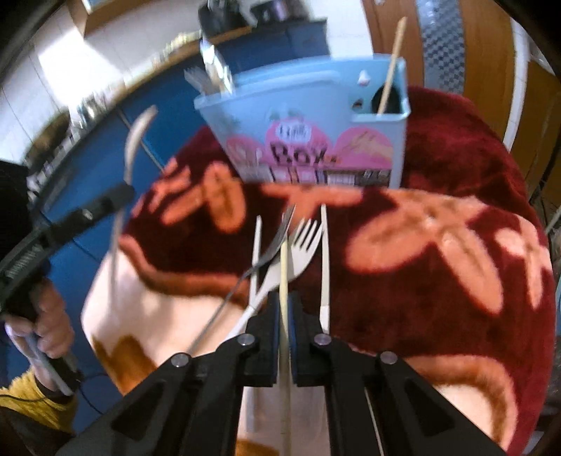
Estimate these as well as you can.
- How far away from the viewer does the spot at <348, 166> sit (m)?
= 0.176
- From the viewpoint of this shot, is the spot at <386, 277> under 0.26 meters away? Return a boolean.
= True
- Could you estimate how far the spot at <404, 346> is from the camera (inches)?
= 4.3
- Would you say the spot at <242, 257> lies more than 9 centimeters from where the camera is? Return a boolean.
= True
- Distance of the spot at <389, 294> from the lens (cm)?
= 13.0
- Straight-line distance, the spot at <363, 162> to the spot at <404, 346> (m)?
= 0.148
